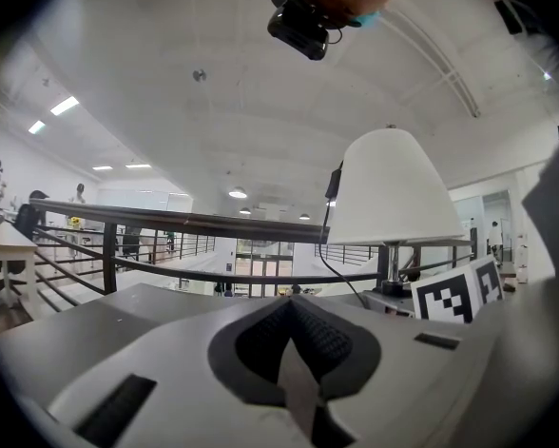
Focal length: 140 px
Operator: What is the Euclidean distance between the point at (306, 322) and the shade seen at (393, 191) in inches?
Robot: 8.2 inches.
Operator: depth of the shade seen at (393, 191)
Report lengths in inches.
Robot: 6.9 inches.
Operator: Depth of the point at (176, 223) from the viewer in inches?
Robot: 19.2 inches.
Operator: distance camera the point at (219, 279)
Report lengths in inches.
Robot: 20.0 inches.
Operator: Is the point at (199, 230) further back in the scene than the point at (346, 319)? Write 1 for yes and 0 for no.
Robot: 1
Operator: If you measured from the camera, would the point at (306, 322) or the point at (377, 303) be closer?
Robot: The point at (306, 322).
